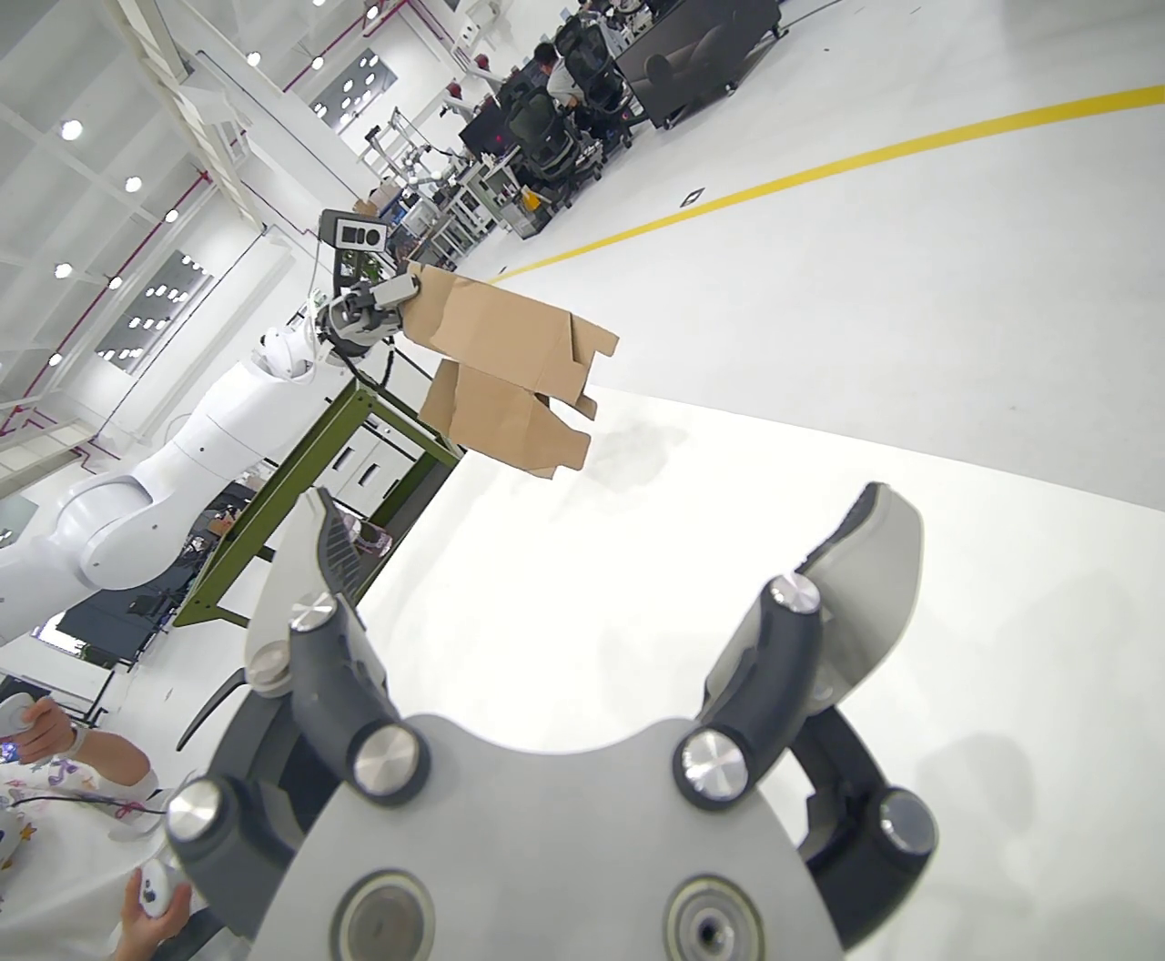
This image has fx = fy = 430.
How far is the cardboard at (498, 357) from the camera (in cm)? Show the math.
True span ~ 15.8 cm
Opposite edges: (468, 448), (519, 296)
Span in pixels = sqrt((519 - 468)**2 + (448 - 296)**2) = 160 px
Distance from the camera = focal length * true span / span in pixels = 430 * 15.8 / 160 = 42.5 cm
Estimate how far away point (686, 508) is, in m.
0.391
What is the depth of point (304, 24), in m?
4.437
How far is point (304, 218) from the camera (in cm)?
505.9
